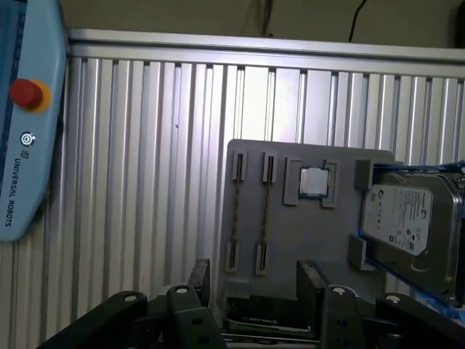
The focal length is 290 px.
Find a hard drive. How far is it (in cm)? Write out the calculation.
Pixel: (412, 225)
Edges: (413, 170), (413, 285)
Apparent size = 285 - 170 = 115 px
True size ≈ 10.2 cm
Depth = focal length * true size / apparent size = 290 * 10.2 / 115 = 25.7 cm
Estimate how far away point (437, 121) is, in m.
0.36
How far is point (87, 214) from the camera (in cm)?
36.5
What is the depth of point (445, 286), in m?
0.21
